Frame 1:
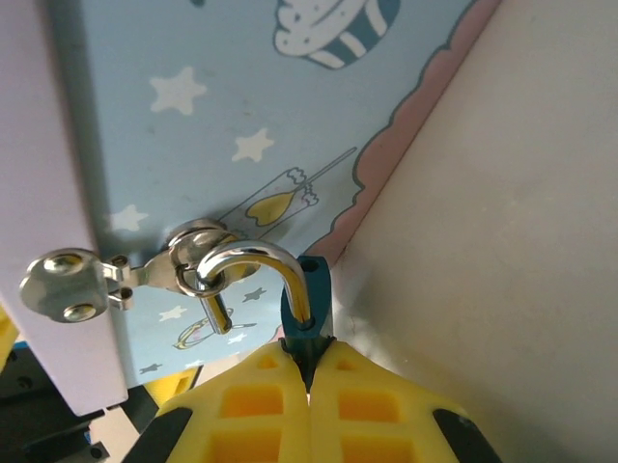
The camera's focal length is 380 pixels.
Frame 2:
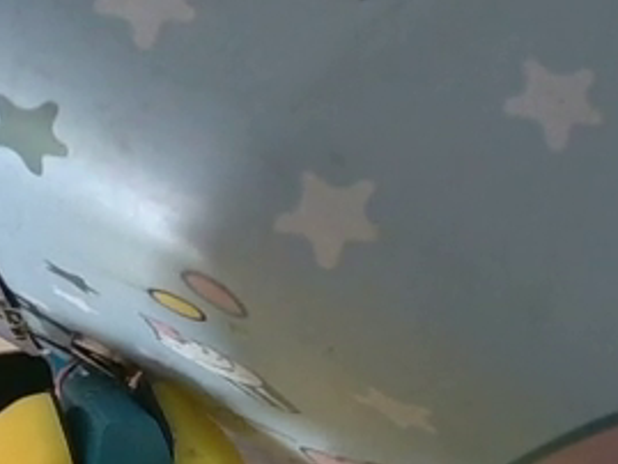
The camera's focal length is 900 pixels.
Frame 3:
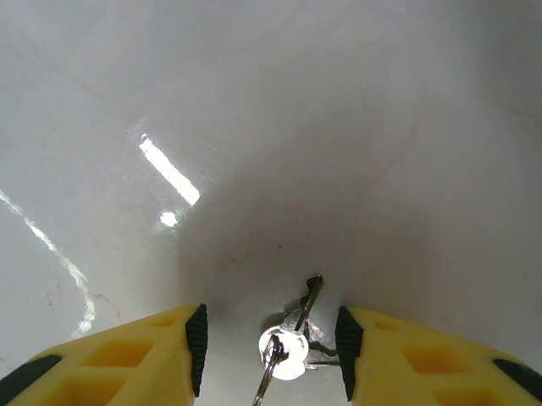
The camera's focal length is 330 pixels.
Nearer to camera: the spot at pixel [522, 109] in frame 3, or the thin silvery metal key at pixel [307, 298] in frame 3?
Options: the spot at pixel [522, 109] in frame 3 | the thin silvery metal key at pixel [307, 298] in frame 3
the spot at pixel [522, 109] in frame 3
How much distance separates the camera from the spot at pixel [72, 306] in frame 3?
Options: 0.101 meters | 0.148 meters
0.101 meters
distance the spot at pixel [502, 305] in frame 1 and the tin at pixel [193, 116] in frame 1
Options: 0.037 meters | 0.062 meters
0.062 meters
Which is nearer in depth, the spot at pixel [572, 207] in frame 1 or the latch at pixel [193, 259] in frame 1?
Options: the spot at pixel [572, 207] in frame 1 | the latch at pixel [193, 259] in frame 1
the spot at pixel [572, 207] in frame 1
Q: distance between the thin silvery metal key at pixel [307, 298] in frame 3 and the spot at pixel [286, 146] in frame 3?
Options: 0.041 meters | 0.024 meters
0.041 meters
